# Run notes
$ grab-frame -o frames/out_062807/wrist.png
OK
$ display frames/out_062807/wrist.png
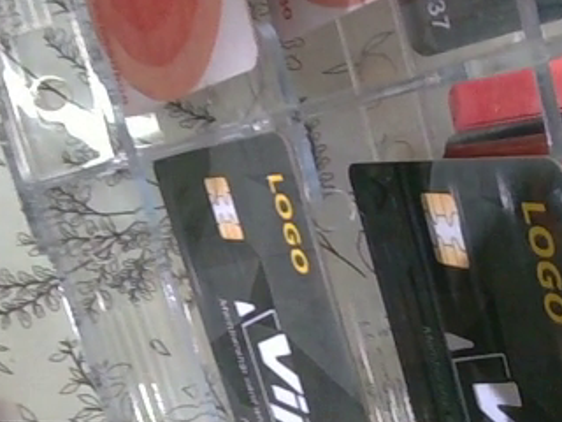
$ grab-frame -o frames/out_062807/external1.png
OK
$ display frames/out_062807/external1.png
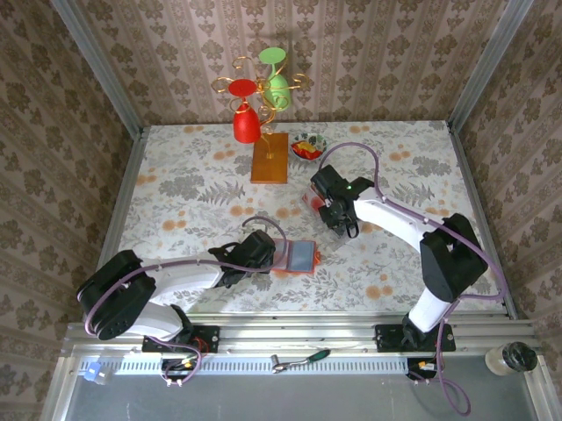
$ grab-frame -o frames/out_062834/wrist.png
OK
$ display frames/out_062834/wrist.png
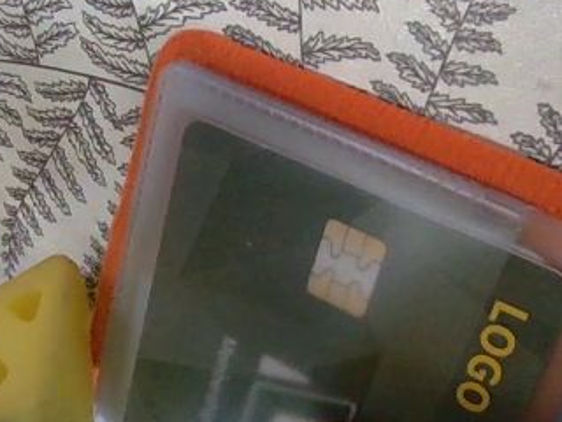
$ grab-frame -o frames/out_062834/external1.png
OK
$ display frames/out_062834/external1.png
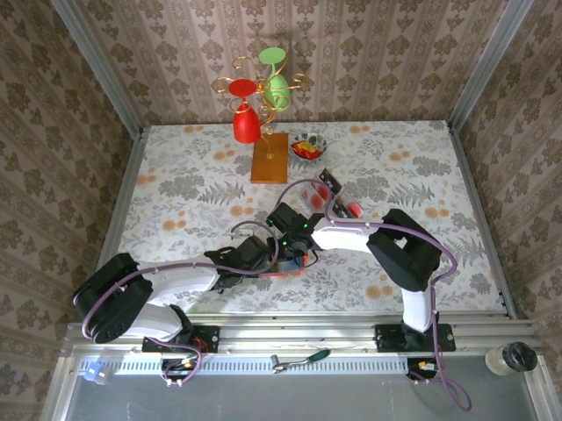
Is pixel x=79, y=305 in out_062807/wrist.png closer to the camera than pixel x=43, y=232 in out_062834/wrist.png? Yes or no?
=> No.
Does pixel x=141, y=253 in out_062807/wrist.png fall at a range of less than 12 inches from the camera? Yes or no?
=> Yes.
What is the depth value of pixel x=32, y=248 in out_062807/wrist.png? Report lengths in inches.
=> 6 inches.
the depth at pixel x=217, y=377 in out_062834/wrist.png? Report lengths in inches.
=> 4 inches.
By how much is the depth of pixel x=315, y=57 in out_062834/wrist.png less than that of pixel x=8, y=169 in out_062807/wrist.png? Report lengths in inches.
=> 3 inches.
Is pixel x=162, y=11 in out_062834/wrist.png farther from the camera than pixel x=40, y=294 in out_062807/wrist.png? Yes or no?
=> No.
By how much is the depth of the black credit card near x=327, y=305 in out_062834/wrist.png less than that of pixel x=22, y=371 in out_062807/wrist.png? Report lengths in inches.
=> 3 inches.
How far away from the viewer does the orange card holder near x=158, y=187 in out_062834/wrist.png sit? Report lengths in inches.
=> 4 inches.
